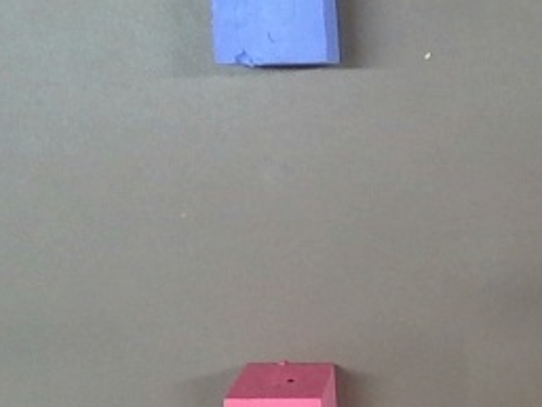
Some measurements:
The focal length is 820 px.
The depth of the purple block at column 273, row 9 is 45.3 cm.
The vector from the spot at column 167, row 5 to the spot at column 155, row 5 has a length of 0.8 cm.
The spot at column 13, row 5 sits 54.1 cm from the camera.
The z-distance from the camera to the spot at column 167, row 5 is 52.2 cm.
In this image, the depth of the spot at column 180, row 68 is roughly 52.7 cm.
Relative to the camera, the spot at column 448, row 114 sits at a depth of 49.8 cm.
